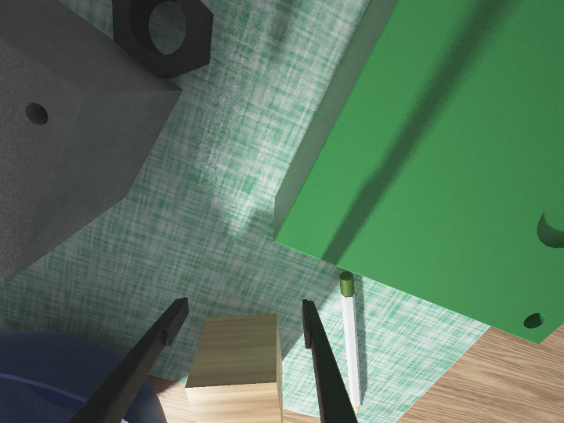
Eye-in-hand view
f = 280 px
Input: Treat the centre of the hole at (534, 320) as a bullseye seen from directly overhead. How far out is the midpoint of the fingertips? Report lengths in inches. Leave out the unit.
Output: 5.1
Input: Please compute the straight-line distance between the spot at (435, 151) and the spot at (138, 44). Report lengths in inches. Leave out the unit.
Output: 4.5
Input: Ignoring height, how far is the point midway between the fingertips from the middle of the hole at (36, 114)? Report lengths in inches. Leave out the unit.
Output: 3.4
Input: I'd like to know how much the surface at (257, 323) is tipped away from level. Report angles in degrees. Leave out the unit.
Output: 90
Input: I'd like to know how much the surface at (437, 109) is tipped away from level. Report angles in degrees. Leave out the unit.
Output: 0
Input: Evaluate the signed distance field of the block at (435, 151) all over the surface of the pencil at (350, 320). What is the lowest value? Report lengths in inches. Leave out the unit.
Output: 0.9
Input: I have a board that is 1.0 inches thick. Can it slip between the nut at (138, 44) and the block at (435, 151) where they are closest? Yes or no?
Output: yes
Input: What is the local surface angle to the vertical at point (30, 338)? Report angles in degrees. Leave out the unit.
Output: 35
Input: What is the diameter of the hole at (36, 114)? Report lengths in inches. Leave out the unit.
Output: 0.2
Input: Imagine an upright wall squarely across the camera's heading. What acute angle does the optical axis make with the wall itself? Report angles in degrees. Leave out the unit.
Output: 24
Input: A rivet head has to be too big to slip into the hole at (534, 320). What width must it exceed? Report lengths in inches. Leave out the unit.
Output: 0.4
